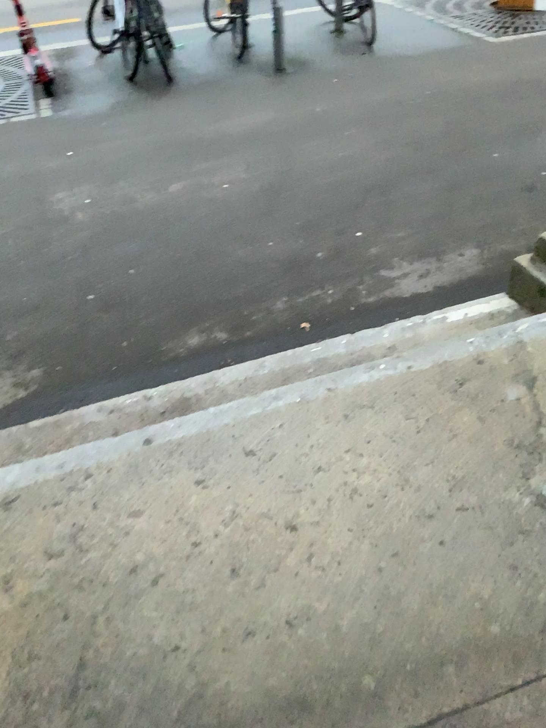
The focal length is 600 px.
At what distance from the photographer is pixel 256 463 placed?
1.61 m

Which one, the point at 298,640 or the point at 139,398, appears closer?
the point at 298,640

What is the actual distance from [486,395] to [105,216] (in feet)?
7.71

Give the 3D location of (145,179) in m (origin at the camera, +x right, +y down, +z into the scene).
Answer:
(-0.77, -1.07, 3.65)

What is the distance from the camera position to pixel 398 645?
1.22m

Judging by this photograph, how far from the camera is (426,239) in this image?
2.87 m

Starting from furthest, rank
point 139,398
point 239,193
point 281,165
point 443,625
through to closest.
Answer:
point 281,165 > point 239,193 > point 139,398 > point 443,625

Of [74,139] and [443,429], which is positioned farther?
[74,139]

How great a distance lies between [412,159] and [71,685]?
10.8 feet

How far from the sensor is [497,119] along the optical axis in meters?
4.03

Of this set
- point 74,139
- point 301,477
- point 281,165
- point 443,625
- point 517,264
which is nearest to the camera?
point 443,625

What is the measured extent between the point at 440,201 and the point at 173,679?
266 cm

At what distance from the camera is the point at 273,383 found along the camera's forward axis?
2059 millimetres

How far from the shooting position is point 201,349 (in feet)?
7.55

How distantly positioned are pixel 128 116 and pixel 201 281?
8.45ft

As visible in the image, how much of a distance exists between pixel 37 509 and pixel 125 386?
67cm

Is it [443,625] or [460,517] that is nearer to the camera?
[443,625]

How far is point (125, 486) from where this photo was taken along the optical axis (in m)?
1.59

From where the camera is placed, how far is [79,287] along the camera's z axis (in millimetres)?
2729

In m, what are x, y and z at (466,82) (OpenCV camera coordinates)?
(1.53, -2.16, 4.73)

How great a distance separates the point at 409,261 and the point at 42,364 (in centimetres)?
162

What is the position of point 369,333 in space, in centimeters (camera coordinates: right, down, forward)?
(37, -9, 228)

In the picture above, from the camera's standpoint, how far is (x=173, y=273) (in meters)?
2.78
